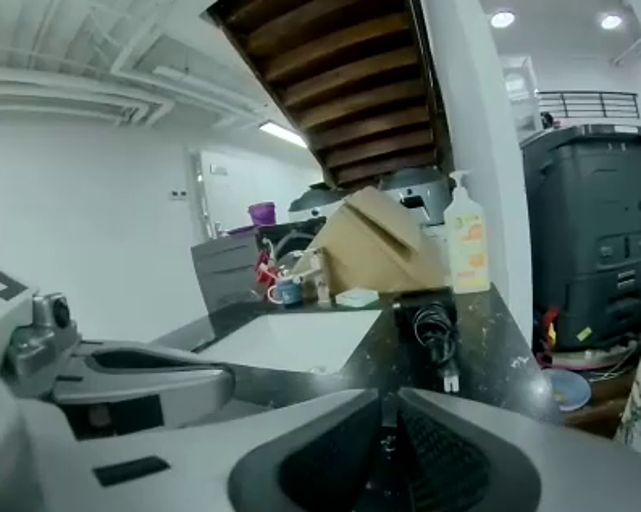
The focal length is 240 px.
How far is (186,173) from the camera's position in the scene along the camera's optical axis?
272.1 centimetres

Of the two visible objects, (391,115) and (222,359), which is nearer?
(222,359)

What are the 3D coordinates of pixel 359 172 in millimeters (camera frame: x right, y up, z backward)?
(406, 949, -2662)

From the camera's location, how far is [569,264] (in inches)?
24.11

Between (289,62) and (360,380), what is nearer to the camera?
(360,380)

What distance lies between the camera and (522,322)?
680 mm

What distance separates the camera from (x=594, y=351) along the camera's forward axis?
0.54 m

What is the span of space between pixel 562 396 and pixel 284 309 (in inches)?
42.02

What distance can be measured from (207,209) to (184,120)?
1085 mm

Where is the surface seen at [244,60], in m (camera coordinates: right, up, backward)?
(-0.657, 1.467, -1.639)

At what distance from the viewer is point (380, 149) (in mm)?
2357

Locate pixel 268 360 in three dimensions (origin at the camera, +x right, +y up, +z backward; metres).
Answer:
(-0.106, -0.199, -0.459)

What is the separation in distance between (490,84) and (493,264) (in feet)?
2.37

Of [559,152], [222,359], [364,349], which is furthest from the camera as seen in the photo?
[559,152]

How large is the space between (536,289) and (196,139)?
3.54m

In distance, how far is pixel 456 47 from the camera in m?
0.82

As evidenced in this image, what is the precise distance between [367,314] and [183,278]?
100.28 inches

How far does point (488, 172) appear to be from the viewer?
0.78 m

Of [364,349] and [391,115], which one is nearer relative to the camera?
[364,349]

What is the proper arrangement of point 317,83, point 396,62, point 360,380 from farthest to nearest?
1. point 317,83
2. point 396,62
3. point 360,380

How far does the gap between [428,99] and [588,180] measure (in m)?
1.66

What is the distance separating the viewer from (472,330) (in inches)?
13.95

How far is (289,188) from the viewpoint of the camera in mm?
4182
